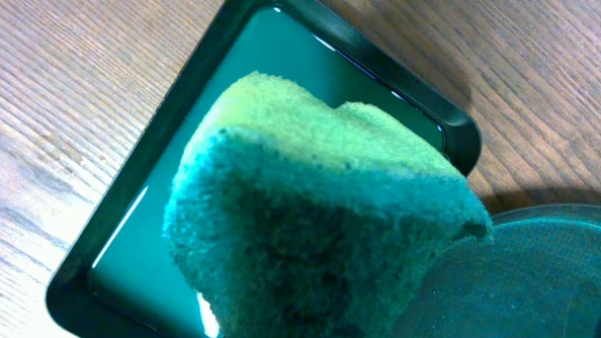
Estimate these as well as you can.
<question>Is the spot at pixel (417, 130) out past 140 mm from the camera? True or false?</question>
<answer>true</answer>
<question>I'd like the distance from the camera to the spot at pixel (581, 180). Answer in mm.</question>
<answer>261 mm</answer>
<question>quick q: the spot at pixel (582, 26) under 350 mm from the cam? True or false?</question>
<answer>true</answer>
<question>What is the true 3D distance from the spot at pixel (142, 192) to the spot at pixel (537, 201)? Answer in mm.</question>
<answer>310 mm</answer>
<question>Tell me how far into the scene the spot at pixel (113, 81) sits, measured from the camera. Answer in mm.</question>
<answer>237 mm</answer>
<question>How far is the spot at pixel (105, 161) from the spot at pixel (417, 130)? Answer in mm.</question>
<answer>235 mm</answer>
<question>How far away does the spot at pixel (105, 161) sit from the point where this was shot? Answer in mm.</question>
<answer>244 mm</answer>
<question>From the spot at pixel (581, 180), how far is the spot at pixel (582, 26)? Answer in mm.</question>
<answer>118 mm</answer>
